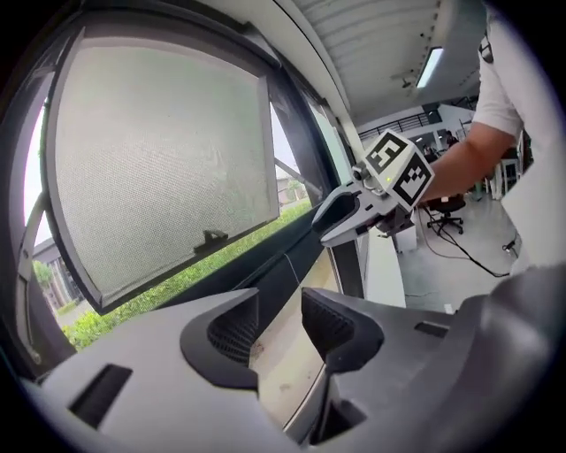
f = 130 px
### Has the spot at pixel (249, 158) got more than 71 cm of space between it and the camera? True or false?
false

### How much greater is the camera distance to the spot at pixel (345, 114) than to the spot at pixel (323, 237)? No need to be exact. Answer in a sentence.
The distance from the camera to the spot at pixel (345, 114) exceeds that to the spot at pixel (323, 237) by 207 cm.

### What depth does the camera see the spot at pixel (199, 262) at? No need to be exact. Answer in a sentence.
The spot at pixel (199, 262) appears at a camera distance of 39 cm.

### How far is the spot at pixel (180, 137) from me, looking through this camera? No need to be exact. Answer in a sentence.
From the viewpoint of this photo, the spot at pixel (180, 137) is 31 cm away.

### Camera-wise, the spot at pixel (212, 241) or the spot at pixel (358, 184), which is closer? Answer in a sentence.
In this photo, of the spot at pixel (212, 241) and the spot at pixel (358, 184), the one closer to the camera is the spot at pixel (358, 184).

